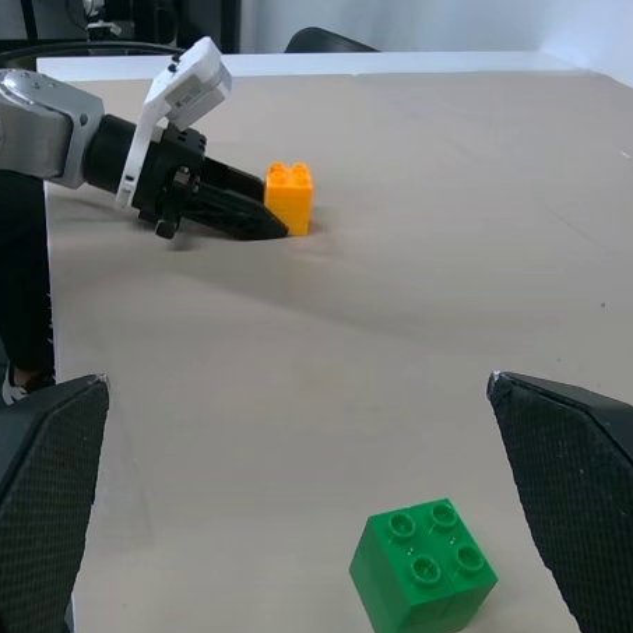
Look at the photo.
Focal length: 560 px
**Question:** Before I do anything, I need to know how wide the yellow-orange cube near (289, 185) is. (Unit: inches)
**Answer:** 1.3 inches wide.

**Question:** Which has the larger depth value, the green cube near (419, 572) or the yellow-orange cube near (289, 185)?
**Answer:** The yellow-orange cube lies farther out.

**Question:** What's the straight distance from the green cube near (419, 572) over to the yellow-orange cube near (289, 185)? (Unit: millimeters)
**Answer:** Around 263 millimeters, point to point.

